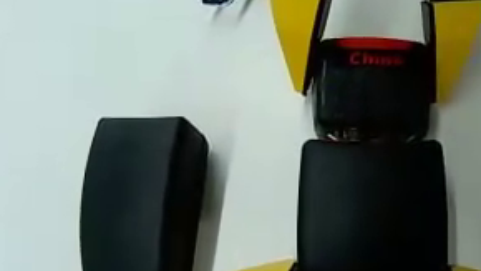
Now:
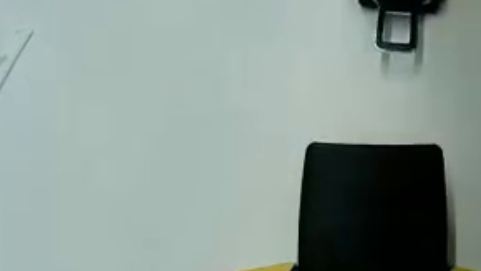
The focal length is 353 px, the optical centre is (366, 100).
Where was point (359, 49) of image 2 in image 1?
[196, 32]
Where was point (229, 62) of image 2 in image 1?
[103, 48]
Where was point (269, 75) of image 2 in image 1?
[125, 58]
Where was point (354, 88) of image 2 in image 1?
[180, 67]
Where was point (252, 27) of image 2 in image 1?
[126, 18]
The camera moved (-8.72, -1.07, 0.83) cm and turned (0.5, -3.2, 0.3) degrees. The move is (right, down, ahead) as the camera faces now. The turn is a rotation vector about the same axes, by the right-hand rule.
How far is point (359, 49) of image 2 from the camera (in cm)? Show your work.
Same point in image 1: (196, 32)
Lens distortion: too large to triangulate
Depth ≈ 18.8 cm
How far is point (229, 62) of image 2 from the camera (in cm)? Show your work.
Same point in image 1: (103, 48)
Lens distortion: too large to triangulate
Depth ≈ 18.5 cm
